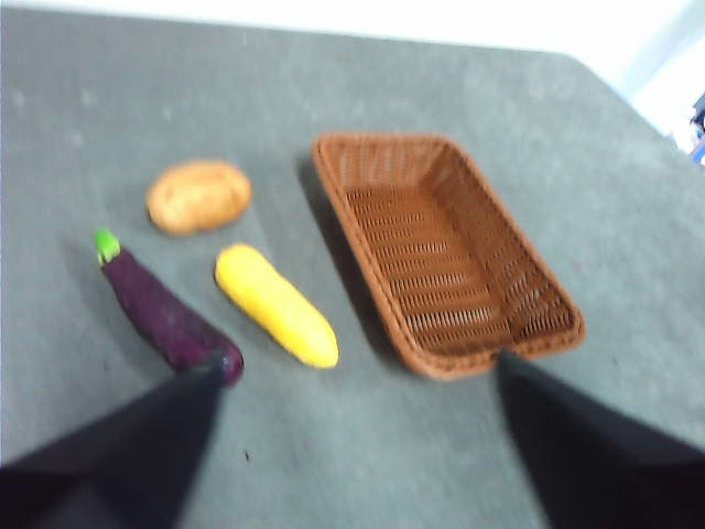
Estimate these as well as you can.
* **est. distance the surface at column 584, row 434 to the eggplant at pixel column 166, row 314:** 0.34 metres
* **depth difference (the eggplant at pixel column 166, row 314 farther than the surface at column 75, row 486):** 0.30 metres
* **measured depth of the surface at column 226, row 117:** 0.59 metres
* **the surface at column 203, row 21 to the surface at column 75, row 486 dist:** 0.76 metres
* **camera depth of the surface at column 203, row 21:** 0.71 metres
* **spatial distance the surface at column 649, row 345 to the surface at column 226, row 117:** 0.55 metres
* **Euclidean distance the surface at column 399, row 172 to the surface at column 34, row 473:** 0.55 metres
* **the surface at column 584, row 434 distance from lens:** 0.09 metres
